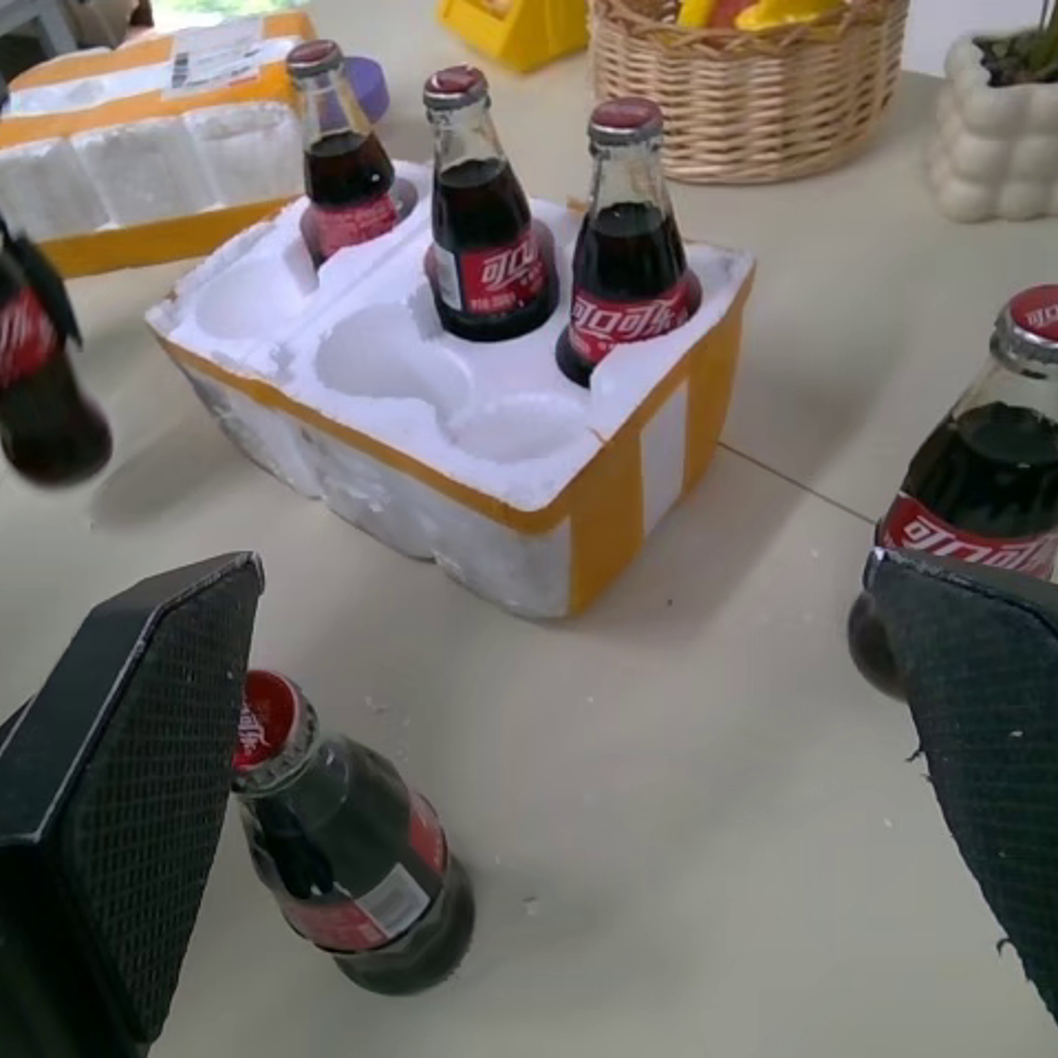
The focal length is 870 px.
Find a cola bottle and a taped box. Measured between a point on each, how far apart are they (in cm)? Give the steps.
Cola bottle: at (635, 287), depth ~ 35.3 cm
Taped box: at (523, 479), depth ~ 32.9 cm
Offset in the image plane ~ 9.3 cm
Depth offset = 35.3 - 32.9 = 2.4 cm
Total distance = sqrt(offset in the image plane**2 + depth offset**2) = sqrt(9.3**2 + 2.4**2) = 9.6 cm
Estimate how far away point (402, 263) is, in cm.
43.5
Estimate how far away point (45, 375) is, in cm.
41.2
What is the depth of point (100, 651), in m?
0.07
